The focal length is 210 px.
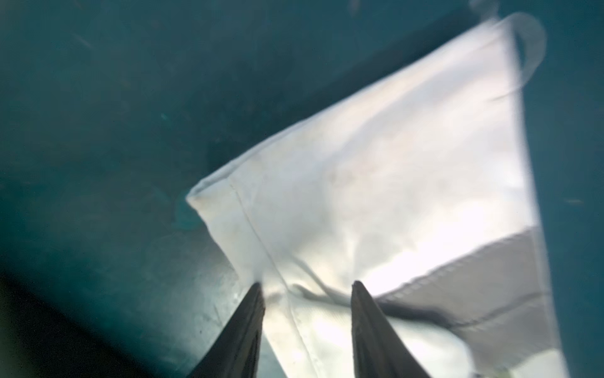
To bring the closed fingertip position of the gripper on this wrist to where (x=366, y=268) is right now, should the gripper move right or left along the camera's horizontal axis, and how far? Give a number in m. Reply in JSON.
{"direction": "right", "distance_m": 0.030}

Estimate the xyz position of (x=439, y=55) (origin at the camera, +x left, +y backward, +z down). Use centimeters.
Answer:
(-5.4, -8.3, -4.4)

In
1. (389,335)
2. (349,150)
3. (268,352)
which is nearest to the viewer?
(389,335)

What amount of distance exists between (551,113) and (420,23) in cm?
7.3

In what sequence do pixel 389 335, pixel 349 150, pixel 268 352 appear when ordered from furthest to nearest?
pixel 268 352, pixel 349 150, pixel 389 335

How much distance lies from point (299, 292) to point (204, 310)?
0.047 meters

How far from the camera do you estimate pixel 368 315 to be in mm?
74

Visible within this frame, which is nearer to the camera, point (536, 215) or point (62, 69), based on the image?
point (62, 69)

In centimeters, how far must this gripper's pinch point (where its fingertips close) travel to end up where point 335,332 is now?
2.7

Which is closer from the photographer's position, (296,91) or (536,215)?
(296,91)

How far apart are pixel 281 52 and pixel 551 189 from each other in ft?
0.459

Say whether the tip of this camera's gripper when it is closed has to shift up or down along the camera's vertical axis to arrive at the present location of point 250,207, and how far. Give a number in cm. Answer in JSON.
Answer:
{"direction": "up", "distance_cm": 3.9}

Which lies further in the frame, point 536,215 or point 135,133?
point 536,215

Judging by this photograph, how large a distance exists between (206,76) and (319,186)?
0.059 meters

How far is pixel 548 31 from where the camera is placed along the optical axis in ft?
0.280

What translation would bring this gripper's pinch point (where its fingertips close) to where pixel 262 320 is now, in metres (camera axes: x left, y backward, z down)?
(0.019, -0.002, 0.011)

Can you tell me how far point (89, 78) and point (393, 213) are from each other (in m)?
0.129

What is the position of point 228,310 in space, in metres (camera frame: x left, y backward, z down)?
(0.036, -0.102, 0.060)

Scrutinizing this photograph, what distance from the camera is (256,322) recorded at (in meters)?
0.086

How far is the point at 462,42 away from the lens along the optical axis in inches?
3.24

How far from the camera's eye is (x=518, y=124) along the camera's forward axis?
9.2 cm

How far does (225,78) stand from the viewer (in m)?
0.080

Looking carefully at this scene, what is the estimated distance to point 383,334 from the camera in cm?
6.6

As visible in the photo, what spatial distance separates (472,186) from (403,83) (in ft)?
0.184

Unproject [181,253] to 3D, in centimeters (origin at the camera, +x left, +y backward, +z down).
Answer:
(5.4, -9.4, 3.2)

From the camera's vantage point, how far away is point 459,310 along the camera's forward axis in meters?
0.113

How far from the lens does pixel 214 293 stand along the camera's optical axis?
3.94 inches
